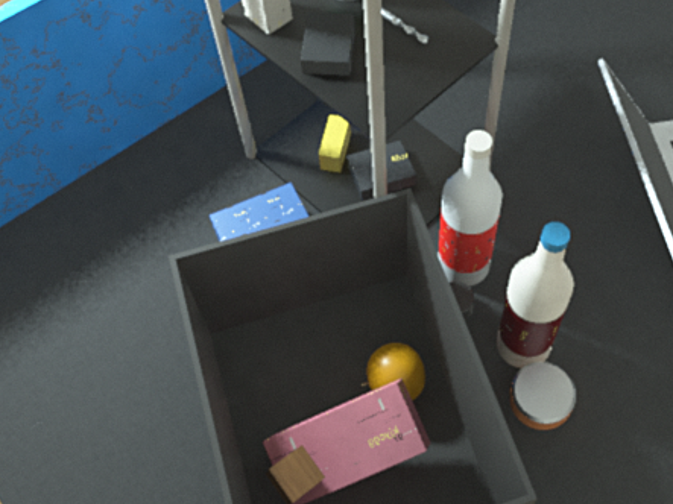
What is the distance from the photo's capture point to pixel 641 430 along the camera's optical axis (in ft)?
3.69

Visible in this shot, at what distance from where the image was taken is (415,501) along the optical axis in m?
1.10

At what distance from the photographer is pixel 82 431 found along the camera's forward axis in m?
1.18

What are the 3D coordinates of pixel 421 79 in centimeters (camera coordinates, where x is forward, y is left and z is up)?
(105.4, -10.4, 21.1)

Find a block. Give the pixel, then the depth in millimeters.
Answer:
(295, 475), 1021 millimeters

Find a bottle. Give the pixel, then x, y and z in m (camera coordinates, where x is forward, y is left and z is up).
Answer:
(470, 214), at (1.082, -0.168, 0.047)

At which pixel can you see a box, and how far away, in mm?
(354, 439), 1059 mm

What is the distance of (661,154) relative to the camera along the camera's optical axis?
4.337ft

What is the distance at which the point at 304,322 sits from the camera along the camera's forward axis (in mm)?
1235

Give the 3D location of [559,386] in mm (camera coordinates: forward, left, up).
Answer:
(1128, -293, -177)

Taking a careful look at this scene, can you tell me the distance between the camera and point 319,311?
4.071 ft

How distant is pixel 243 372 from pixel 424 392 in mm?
246

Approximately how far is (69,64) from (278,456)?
23.47 inches

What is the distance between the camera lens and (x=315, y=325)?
4.039 feet

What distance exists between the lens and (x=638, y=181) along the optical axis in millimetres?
1315
